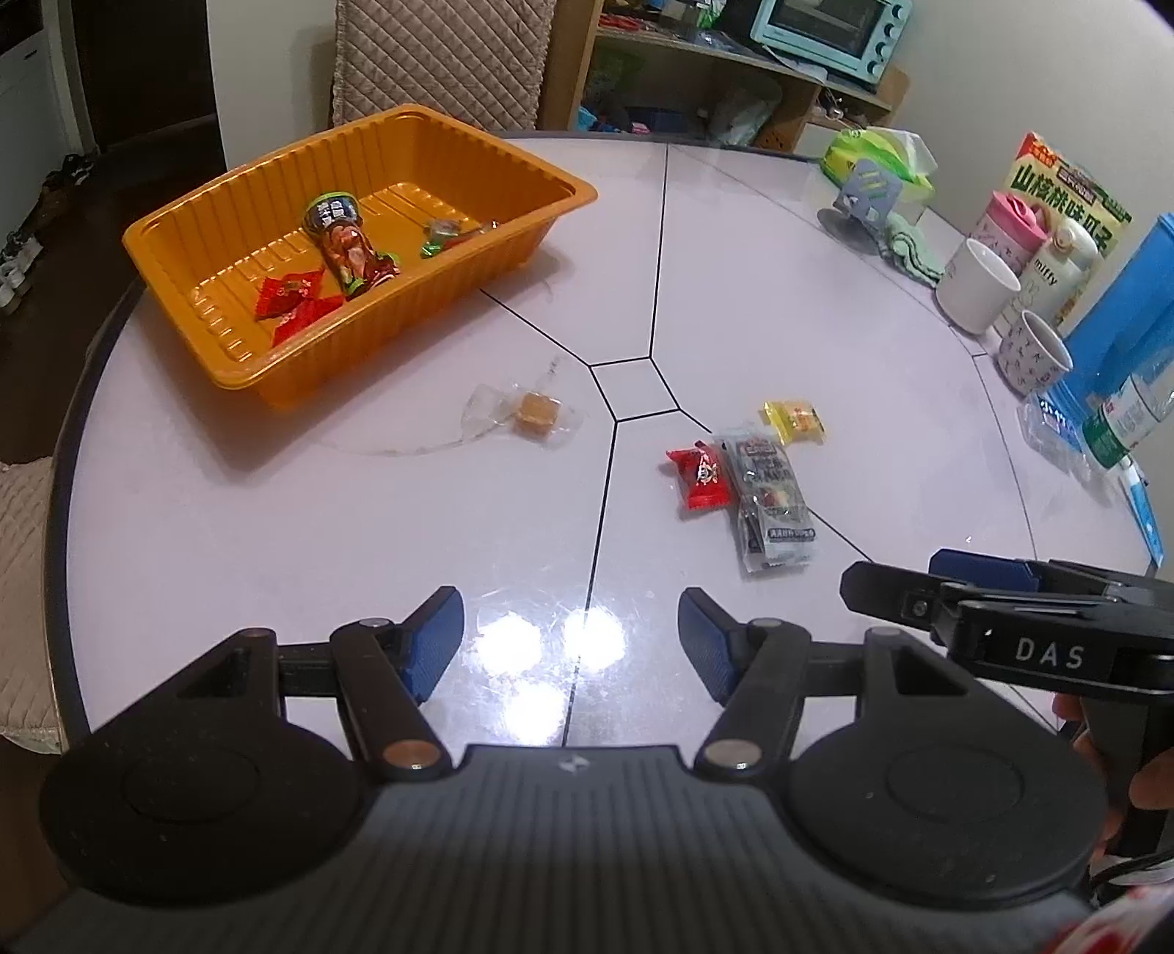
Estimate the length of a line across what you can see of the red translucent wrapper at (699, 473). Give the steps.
Physical size ≈ 3.5 cm
Edges: (690, 448), (711, 508)
Size in the image = √((711 - 690)² + (508 - 448)²) = 64 px
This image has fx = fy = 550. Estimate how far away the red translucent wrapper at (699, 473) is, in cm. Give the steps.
Distance = focal length × physical size / size in the image = 550 × 3.5 / 64 = 30.1 cm
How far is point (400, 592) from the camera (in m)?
0.244
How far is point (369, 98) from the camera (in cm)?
84.7
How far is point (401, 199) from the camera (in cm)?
40.9
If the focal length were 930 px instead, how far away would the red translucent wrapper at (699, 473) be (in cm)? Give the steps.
Distance = focal length × physical size / size in the image = 930 × 3.5 / 64 = 50.9 cm
